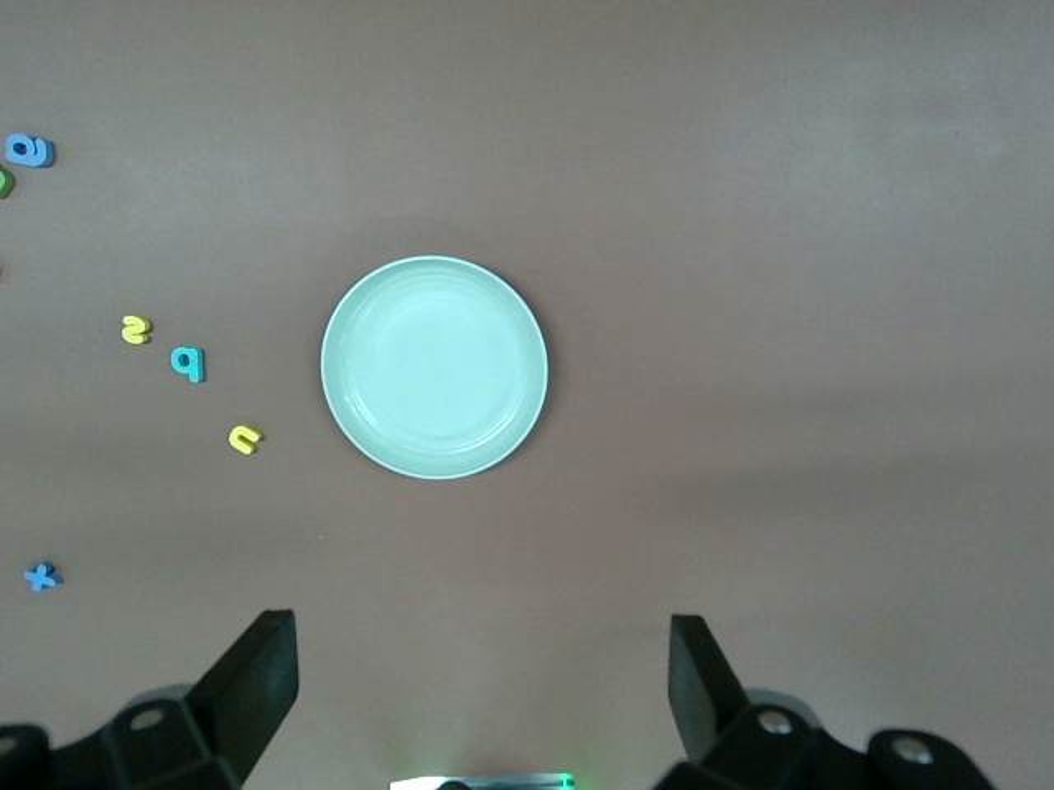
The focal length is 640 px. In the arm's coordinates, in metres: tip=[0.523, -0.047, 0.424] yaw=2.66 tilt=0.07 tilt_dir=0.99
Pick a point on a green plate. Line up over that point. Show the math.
Green plate: pixel (435, 367)
Going straight down, the gripper lands at: (517, 377)
Error right in the picture: about -0.075 m
Error up in the picture: about 0.009 m
Picture right, in the arm's axes = (cos(yaw), sin(yaw)) = (cos(2.66), sin(2.66)) = (-0.886, 0.463)
Picture up, in the arm's axes = (-sin(yaw), cos(yaw)) = (-0.463, -0.886)
Move = error right * picture right + error up * picture up = -0.075 * (-0.886, 0.463) + 0.009 * (-0.463, -0.886) = (0.062, -0.043) m
Goal = tip + move = (0.523, -0.047) + (0.062, -0.043) = (0.585, -0.090) m
Distance to move = sqrt(0.062^2 + (-0.043)^2) = 0.075 m
Already lined up (within 0.02 m)? 0.075 >= 0.02, so no
